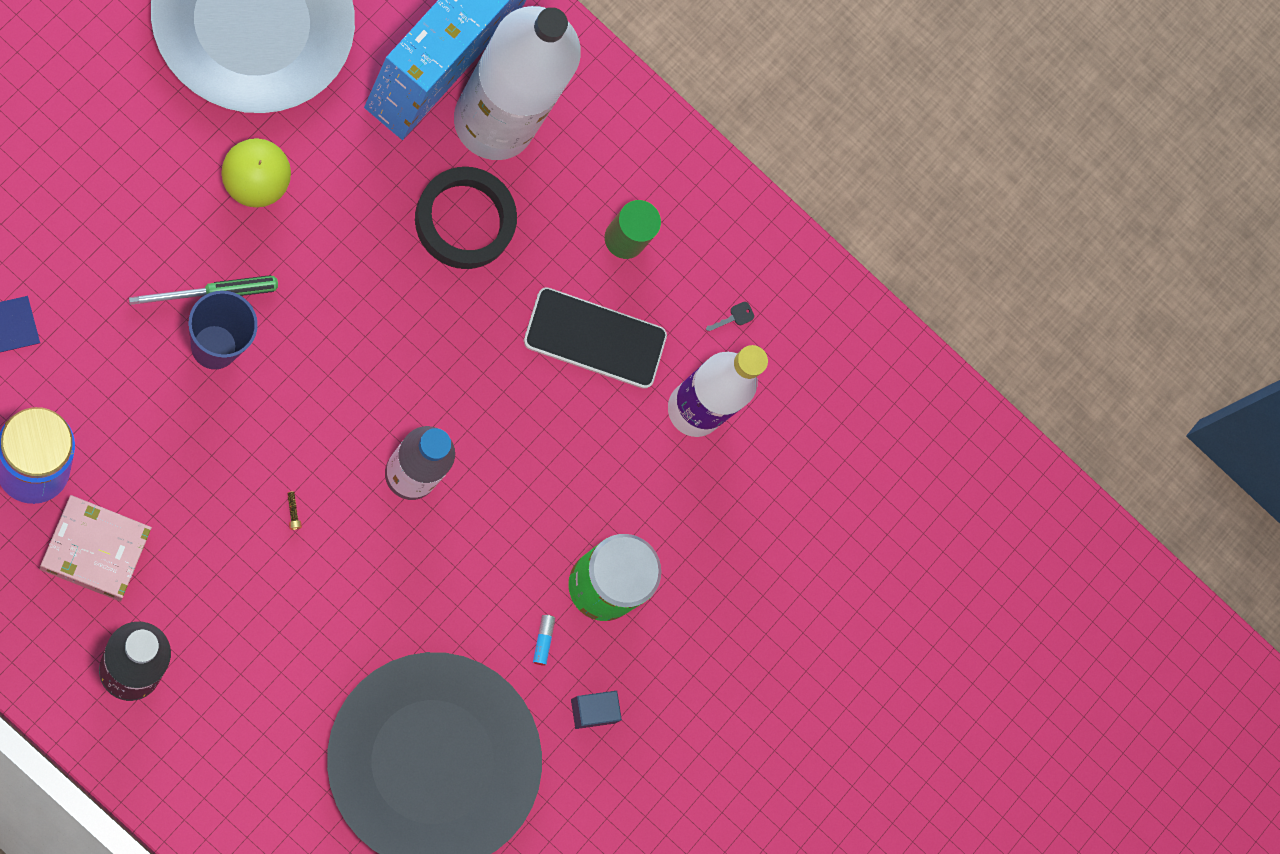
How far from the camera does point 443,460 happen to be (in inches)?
112.11

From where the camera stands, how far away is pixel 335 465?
296.1cm

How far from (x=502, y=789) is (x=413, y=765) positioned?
9.3 centimetres

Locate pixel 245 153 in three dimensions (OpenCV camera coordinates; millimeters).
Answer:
(-399, -277, 2942)

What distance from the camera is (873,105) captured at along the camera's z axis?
3970 millimetres

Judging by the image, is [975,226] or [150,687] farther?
[975,226]

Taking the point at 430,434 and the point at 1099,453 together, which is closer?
the point at 430,434

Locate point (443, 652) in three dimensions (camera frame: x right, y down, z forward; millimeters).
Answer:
(-199, 229, 2947)

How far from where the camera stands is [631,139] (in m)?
3.105

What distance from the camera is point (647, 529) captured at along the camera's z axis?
3.022 meters

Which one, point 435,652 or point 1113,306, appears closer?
point 435,652

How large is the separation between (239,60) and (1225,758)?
128.0cm

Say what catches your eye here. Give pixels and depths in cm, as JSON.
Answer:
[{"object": "bolt", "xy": [293, 512], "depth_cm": 293.2}, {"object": "cup", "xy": [221, 328], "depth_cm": 295.8}]

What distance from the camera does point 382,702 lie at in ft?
9.556

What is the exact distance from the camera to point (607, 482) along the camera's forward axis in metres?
3.022

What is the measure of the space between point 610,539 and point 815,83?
1.238m

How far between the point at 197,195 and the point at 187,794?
0.612 metres

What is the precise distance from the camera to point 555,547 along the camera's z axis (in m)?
2.996
